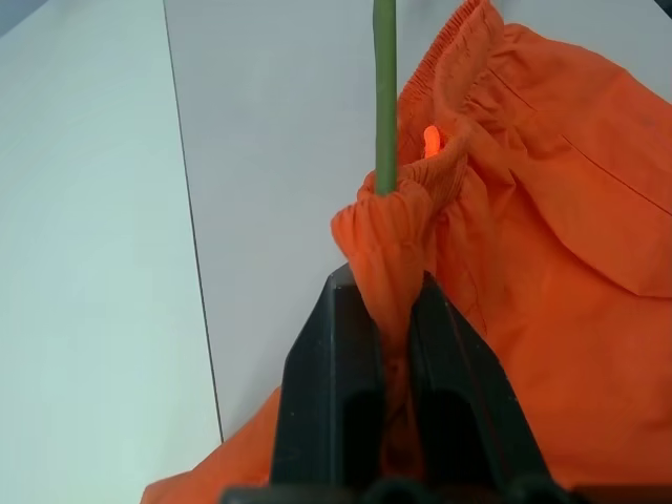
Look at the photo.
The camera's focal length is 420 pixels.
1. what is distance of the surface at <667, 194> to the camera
18.8 cm
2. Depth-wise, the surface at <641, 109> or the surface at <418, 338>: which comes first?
the surface at <418, 338>
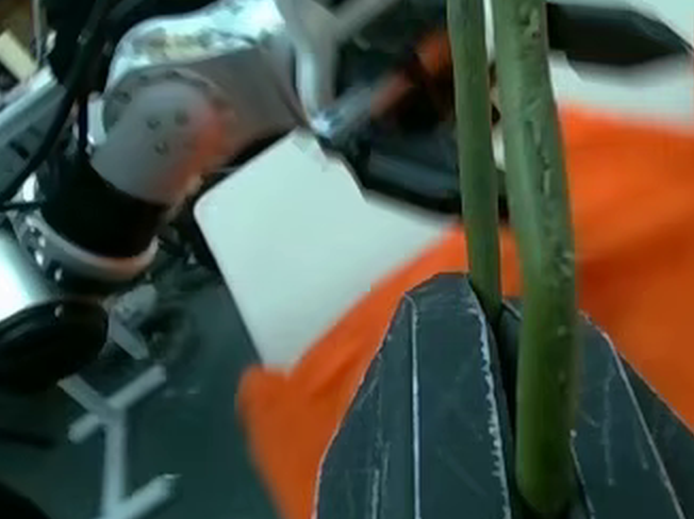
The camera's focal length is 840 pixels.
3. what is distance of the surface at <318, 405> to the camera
40.9 cm
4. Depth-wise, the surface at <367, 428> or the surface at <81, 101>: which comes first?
the surface at <367, 428>
